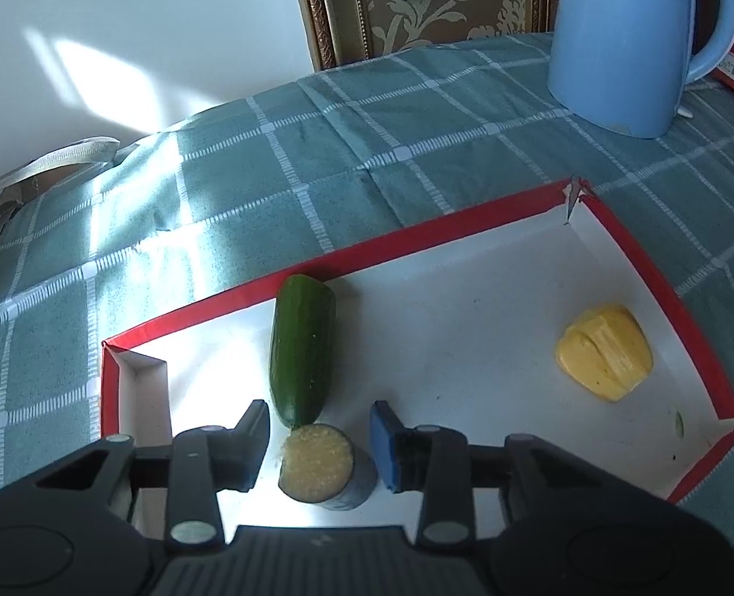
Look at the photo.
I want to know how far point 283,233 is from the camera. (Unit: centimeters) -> Roughly 29.8 cm from the viewpoint.
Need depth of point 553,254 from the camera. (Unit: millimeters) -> Roughly 261 mm.
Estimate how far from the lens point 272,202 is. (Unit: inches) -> Roughly 12.4 in.
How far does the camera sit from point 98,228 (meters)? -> Estimated at 0.324 m.
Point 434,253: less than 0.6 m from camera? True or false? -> True.
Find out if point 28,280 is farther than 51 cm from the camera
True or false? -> False.
